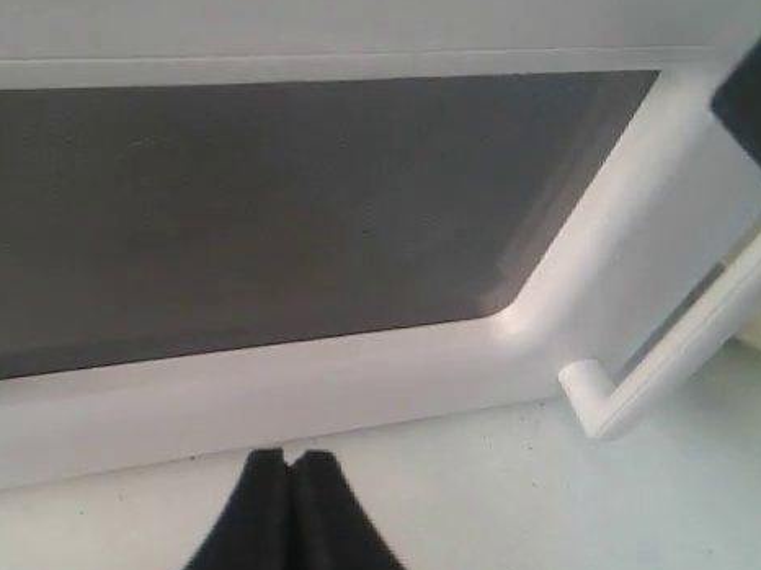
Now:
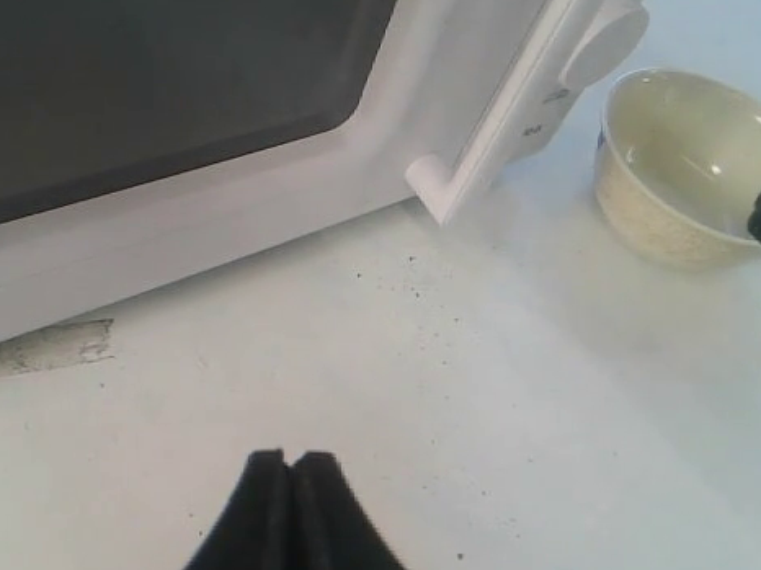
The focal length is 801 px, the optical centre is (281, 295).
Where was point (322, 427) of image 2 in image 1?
[406, 513]
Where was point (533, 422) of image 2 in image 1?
[624, 517]
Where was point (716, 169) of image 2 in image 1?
out of view
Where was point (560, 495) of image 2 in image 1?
out of view
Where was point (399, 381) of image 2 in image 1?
[484, 469]
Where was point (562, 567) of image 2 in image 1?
out of view
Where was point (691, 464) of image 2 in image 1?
out of view
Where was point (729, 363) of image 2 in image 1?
out of view
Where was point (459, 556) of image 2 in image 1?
out of view
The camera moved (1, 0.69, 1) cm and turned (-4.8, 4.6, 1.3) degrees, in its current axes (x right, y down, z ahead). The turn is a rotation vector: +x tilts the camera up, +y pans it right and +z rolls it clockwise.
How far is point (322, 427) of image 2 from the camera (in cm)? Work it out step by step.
Match in image 1: (406, 513)
Lens distortion: small
Corrected for the turn = (406, 513) rotated by (4.8, -4.6, -1.3) degrees = (343, 439)
Disparity in x = 343 - 322 = 21 px
Pixels from centre = 343 - 281 = 62 px
Depth = (focal length × move right - pixels from centre × move ahead) / disparity = (801 × 1 - 62 × 1) / 21 = (801 - 62) / 21 = 739 / 21 = 35.2 cm
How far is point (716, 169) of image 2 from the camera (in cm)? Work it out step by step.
Match in image 1: out of view, so can't triangulate
Depth by eye ≈ 48.6 cm
